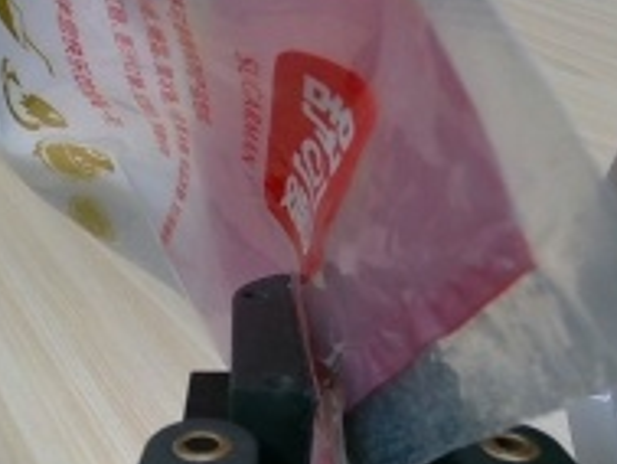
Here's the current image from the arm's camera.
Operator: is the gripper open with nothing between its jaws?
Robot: No, it's pinching a piece of plastic packaging.
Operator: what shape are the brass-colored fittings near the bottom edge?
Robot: round rings
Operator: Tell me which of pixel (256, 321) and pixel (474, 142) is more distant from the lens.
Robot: pixel (256, 321)
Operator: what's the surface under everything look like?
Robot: pale wood grain
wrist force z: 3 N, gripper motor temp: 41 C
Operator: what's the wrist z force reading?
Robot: The wrist z force reads 3 N.
